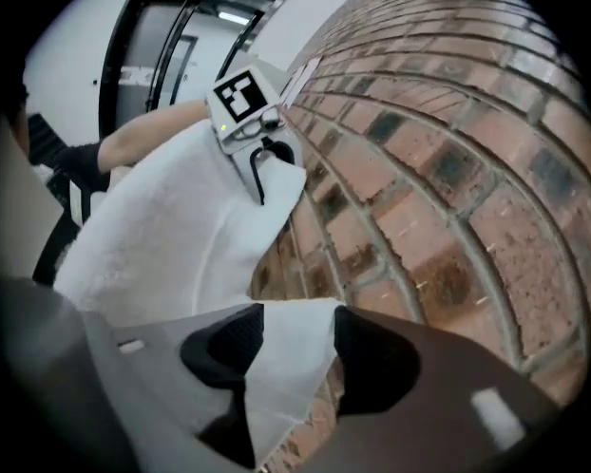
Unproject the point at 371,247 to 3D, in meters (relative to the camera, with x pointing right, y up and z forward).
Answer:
(0.075, -0.011, 0.131)

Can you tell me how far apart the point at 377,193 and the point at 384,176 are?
0.02 m

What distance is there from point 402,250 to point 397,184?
6.4cm

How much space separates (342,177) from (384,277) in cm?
13.7

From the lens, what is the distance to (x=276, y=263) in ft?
0.96

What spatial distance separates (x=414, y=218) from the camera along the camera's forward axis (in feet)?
0.33

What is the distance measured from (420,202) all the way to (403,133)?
0.278ft

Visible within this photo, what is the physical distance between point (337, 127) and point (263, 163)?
14.2cm

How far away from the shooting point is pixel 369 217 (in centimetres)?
13.9

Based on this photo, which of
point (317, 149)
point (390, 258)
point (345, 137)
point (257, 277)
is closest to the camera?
point (390, 258)

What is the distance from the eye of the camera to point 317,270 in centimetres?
19.0

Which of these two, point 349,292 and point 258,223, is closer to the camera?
point 349,292

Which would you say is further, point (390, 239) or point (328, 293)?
point (328, 293)

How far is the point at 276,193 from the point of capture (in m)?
0.24

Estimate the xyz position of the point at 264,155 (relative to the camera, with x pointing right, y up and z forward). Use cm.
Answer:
(-5.2, 13.6, 21.9)

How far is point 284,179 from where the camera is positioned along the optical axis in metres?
0.23

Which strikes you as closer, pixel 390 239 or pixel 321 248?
pixel 390 239

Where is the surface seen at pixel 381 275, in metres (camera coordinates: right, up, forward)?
(0.079, -0.037, 0.117)

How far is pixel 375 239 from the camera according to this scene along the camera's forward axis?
129 mm

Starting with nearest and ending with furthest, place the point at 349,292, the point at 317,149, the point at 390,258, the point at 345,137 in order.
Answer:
1. the point at 390,258
2. the point at 349,292
3. the point at 345,137
4. the point at 317,149

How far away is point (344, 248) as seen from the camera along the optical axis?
0.524 feet

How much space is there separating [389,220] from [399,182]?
0.04 meters

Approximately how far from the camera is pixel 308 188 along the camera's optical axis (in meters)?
0.25
